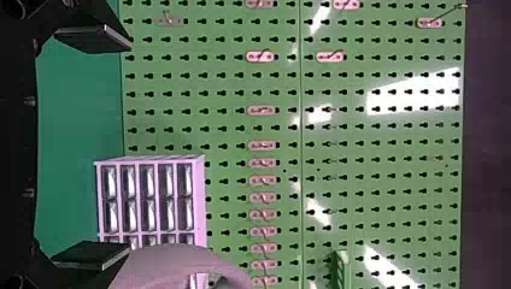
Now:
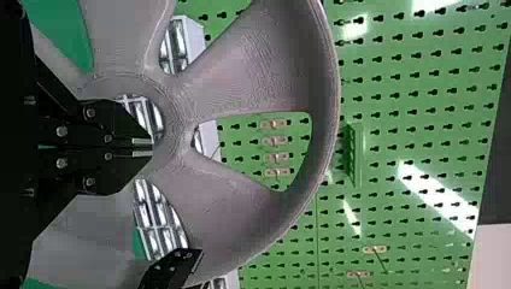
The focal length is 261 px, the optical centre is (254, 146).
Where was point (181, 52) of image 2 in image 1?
[187, 193]
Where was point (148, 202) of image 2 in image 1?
out of view
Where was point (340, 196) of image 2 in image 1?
out of view
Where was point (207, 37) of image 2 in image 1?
[207, 164]
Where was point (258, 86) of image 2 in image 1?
out of view
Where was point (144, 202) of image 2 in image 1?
out of view
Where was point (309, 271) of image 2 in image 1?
out of view
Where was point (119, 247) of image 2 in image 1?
out of view
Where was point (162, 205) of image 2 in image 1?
out of view
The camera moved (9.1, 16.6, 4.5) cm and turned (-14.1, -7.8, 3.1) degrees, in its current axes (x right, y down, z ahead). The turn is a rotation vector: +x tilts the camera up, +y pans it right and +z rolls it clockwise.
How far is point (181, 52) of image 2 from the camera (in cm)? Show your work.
Same point in image 1: (187, 193)
Lens distortion: small
With the camera's turn undone = (187, 193) rotated by (14.1, 7.8, -3.1) degrees = (225, 130)
Parallax in y = 130 - 52 = 78 px
Pixels from centre = 130 - 146 = -16 px
Depth = (focal length * move down - pixels from centre * move ahead) / parallax = (261 * 16.6 - (-16) * 4.5) / 78 = (4332.6 - (-72)) / 78 = 4404.6 / 78 = 56.5 cm
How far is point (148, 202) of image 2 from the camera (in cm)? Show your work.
Same point in image 1: out of view, so can't triangulate
Depth by eye ≈ 66.7 cm
